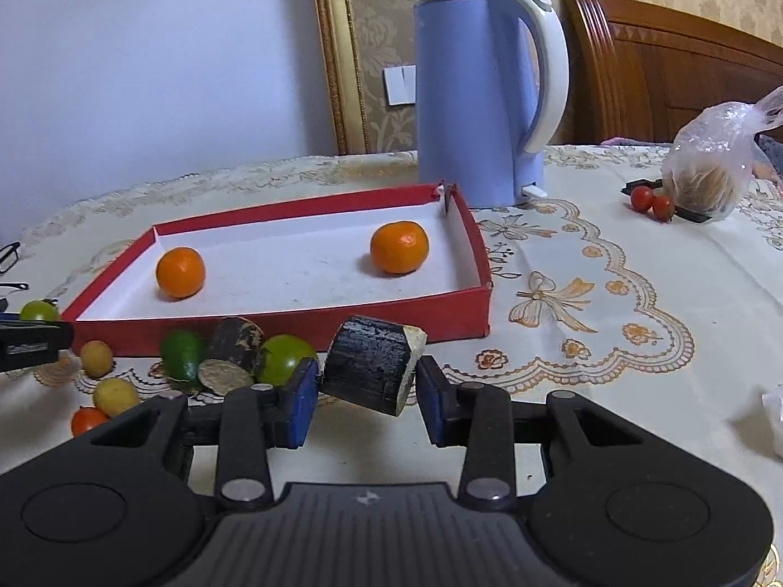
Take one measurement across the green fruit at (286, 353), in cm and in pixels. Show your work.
Physical span ≈ 3.1 cm
Edges: (256, 376), (304, 341)
Apparent span = √((304 − 256)² + (376 − 341)²) = 59 px
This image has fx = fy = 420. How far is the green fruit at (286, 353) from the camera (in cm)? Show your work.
Depth = focal length × physical span / apparent span = 420 × 3.1 / 59 = 22.1 cm
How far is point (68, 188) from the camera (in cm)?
99.3
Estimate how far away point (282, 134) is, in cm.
100.7
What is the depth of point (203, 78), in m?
0.923
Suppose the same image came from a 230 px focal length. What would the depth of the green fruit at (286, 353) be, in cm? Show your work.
Depth = focal length × physical span / apparent span = 230 × 3.1 / 59 = 12.1 cm
